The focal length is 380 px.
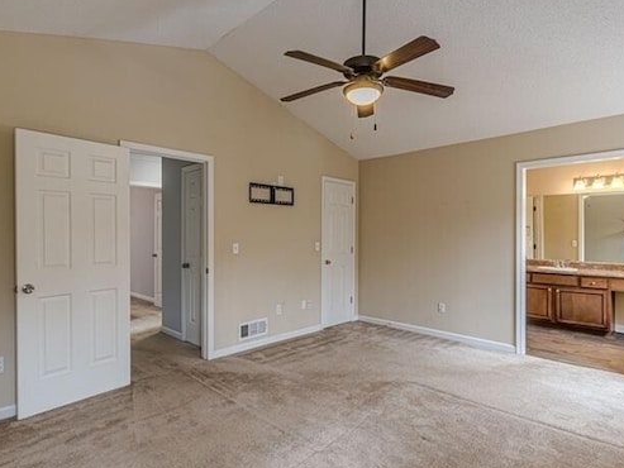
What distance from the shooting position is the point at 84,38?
318 cm

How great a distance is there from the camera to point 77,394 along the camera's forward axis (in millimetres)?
3044

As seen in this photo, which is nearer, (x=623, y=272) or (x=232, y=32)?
(x=232, y=32)

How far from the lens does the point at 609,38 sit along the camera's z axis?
2.80m

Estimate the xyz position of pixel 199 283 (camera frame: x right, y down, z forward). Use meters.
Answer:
(-1.29, 0.58, 4.43)

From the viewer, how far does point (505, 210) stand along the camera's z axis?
14.4 feet

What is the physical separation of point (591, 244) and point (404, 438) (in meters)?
4.66

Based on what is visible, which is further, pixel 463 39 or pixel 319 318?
pixel 319 318

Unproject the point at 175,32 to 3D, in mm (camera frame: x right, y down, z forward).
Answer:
(-1202, -1778, 3404)

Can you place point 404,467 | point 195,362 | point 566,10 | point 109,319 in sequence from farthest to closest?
1. point 195,362
2. point 109,319
3. point 566,10
4. point 404,467

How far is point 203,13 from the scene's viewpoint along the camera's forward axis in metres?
3.14

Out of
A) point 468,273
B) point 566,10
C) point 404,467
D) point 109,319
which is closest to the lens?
point 404,467

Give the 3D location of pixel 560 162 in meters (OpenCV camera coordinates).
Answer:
(2.62, -0.75, 4.01)

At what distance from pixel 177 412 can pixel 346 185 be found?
3.80 metres

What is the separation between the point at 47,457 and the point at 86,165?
80.4 inches

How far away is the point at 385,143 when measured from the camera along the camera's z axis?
16.9 feet

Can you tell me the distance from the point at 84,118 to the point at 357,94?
2295 millimetres

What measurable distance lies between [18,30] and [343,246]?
4189mm

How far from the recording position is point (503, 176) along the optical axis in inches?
173

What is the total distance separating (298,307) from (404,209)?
2004 millimetres

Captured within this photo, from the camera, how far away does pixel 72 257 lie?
3019 mm

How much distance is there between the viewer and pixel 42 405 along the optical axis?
2869 mm

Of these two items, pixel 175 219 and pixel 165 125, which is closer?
pixel 165 125
